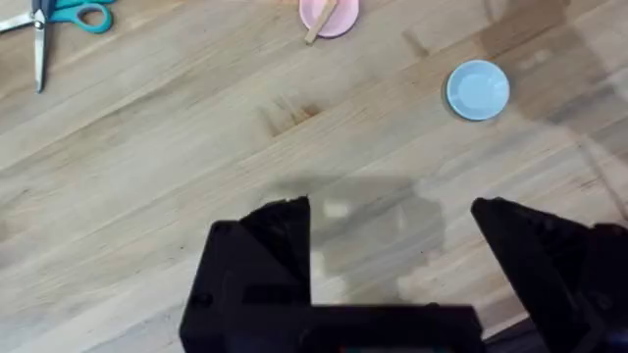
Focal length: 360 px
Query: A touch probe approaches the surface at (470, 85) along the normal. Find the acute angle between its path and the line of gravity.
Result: 2°
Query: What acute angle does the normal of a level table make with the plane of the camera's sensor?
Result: 85°
